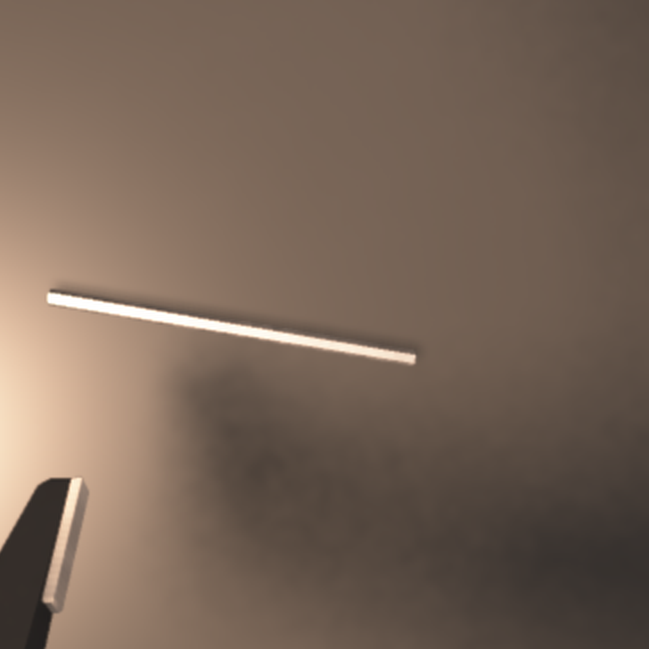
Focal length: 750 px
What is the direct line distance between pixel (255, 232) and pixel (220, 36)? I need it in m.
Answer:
0.036 m.
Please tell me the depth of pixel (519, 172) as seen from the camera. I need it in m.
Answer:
0.151 m.
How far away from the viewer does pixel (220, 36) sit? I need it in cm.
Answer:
14.1 cm.
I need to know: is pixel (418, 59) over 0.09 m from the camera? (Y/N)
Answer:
Y.
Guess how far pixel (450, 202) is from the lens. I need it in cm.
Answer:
15.0 cm.
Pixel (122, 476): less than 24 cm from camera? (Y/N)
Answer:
Y.
